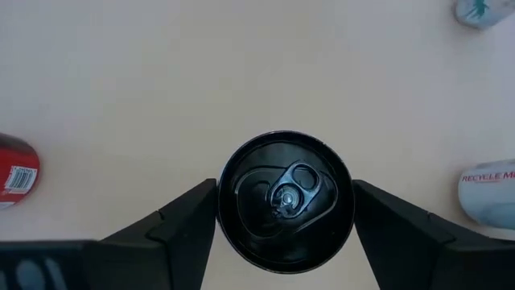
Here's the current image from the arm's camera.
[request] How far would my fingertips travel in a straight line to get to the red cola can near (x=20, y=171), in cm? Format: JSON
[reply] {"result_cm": 22.6}
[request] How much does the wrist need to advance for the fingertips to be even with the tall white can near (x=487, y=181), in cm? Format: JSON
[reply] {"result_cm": 12.2}
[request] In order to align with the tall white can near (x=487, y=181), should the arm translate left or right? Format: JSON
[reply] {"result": "right"}
